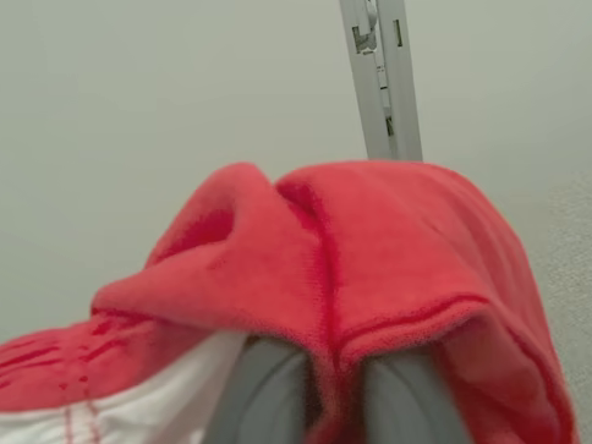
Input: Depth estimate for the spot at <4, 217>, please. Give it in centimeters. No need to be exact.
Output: Around 93 cm.
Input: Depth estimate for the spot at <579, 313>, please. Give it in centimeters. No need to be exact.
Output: Around 40 cm.
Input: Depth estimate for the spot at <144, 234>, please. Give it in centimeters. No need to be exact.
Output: Around 95 cm.
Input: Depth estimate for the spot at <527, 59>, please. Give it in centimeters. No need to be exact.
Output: Around 84 cm.
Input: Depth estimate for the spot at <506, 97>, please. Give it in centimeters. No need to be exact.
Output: Around 86 cm.
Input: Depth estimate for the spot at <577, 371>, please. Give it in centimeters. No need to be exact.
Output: Around 36 cm.
